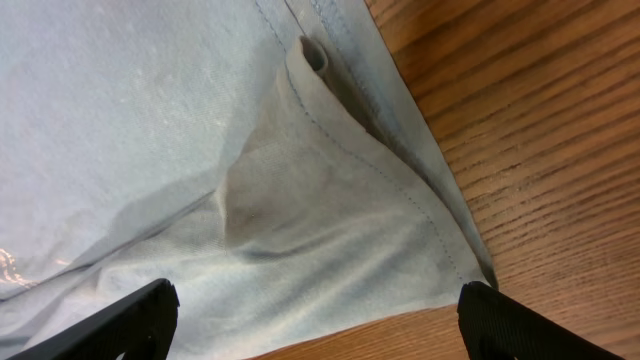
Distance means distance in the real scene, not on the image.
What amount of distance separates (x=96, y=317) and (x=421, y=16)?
12.2cm

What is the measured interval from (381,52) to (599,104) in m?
0.074

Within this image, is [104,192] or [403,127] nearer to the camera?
[403,127]

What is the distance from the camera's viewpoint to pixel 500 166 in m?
0.123

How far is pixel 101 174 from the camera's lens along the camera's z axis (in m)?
0.166

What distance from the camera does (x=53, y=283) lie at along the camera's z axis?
0.709ft

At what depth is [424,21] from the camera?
106 mm

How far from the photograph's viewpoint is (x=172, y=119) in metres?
0.142

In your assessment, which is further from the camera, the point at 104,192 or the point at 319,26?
the point at 104,192

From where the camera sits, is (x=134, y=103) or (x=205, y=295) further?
(x=205, y=295)

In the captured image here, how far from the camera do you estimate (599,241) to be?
0.129 metres

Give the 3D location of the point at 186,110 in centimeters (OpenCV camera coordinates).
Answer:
(-5.6, -2.9, 13.9)

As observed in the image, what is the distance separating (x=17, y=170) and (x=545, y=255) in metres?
0.268

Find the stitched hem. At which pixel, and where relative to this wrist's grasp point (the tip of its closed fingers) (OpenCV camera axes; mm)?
[400, 190], offset (34, -30, 38)

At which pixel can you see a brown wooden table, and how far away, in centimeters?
(530, 120), 11.3 centimeters

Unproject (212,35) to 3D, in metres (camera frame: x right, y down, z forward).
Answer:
(-0.039, -0.054, 0.122)

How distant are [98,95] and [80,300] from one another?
13.3cm

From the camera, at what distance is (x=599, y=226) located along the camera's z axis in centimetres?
12.6

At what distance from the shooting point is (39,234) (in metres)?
0.199
